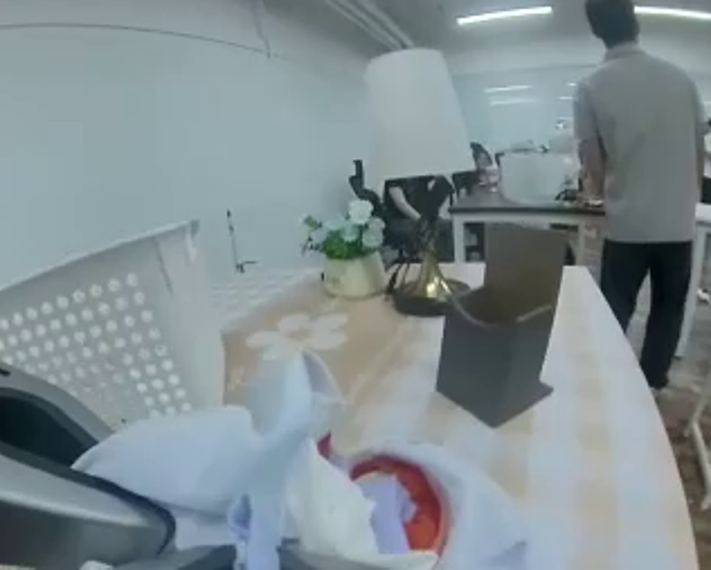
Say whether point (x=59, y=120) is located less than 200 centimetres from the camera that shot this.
yes
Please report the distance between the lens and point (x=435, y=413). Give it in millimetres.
I'd estimate 316 millimetres.
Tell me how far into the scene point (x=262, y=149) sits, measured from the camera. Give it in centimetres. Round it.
It's 247 centimetres away.
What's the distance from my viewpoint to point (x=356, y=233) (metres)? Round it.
It's 0.61 metres away.
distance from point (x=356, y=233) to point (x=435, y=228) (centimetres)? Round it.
~13 centimetres
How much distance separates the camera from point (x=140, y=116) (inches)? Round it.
That's 61 inches.
